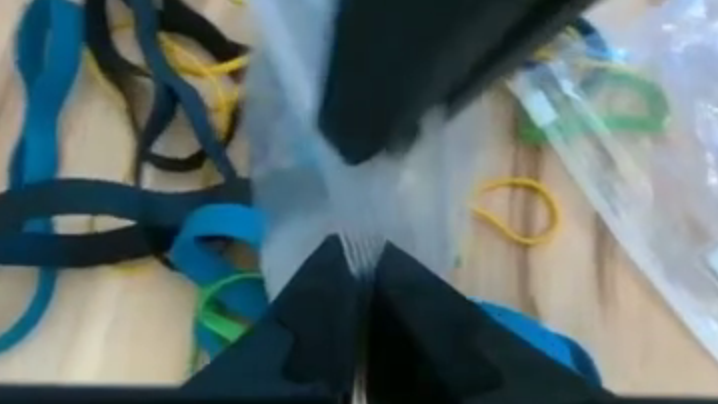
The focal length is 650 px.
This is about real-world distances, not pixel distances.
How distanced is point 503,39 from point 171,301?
0.660ft

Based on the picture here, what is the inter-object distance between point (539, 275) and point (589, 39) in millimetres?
121

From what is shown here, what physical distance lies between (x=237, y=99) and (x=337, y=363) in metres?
0.227

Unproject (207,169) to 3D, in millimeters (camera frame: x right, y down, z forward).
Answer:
(-67, -14, 277)

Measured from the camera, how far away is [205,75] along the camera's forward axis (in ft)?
0.917

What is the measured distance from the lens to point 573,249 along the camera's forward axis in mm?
289

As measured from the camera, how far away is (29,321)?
0.247 metres

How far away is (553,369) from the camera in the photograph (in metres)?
0.066

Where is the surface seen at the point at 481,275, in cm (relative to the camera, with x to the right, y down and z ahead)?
(5.0, 3.0, 28.1)

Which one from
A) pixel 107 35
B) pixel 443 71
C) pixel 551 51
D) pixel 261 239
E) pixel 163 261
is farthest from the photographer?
pixel 551 51

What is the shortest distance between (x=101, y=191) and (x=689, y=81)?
27.5 centimetres

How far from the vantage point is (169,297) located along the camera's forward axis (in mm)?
261

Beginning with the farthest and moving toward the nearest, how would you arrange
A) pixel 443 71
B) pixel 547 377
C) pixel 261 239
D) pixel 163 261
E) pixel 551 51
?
pixel 551 51 → pixel 163 261 → pixel 261 239 → pixel 443 71 → pixel 547 377

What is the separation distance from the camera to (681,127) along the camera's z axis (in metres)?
0.314

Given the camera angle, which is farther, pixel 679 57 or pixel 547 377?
pixel 679 57

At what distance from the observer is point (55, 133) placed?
10.71 inches

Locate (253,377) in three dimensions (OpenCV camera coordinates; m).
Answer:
(-0.010, 0.016, 0.061)

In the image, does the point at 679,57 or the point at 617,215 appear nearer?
the point at 617,215

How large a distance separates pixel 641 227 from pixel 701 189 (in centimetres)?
3.6

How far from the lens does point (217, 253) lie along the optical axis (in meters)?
0.251

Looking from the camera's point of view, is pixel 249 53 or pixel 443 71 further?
pixel 249 53

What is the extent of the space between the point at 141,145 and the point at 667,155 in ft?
0.775

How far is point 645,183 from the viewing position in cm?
30.3
